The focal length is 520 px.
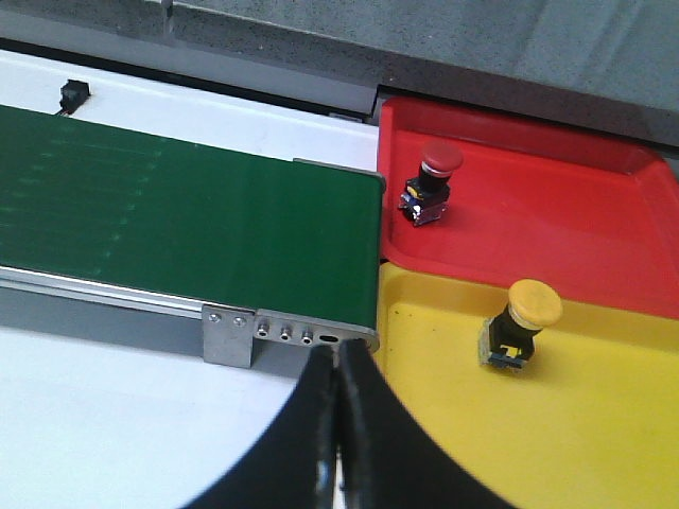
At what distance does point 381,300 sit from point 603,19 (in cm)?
53.4

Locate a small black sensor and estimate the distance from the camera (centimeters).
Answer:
[72, 93], 52.8 centimeters

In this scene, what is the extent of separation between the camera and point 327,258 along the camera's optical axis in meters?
0.366

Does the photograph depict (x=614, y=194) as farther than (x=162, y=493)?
Yes

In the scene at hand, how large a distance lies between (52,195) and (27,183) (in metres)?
0.021

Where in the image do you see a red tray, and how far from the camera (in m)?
(552,212), 0.544 m

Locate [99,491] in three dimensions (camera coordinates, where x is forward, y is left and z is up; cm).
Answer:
(30.9, 13.9, -14.6)

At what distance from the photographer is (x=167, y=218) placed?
366 millimetres

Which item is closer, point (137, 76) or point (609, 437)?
point (609, 437)

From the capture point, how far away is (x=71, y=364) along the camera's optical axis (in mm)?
359

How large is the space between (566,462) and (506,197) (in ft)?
0.892

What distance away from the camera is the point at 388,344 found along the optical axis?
1.333 feet

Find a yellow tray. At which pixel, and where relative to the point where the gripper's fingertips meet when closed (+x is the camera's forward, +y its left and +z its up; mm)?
[595,423], offset (272, -189, -102)

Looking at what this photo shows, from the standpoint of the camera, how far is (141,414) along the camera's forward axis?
0.344 meters

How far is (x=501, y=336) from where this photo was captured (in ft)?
1.261

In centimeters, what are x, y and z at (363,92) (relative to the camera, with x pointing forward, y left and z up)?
(58.2, -3.0, 16.6)

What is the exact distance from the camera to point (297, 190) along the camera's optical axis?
406 millimetres

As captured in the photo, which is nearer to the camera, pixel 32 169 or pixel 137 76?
pixel 32 169

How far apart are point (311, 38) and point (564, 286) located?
335 mm

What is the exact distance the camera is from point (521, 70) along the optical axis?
546 mm
